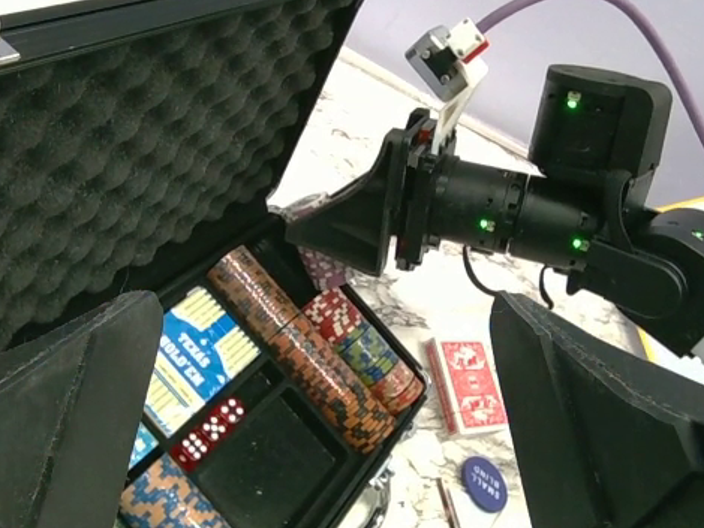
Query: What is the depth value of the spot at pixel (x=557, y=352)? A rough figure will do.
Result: 10 centimeters or so.
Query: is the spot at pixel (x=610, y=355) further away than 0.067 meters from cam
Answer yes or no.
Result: yes
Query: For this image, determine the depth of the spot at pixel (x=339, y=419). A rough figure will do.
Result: Close to 43 centimeters.
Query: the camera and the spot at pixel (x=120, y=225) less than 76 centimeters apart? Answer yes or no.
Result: yes
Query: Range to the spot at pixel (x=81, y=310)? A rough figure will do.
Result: About 36 centimeters from the camera.
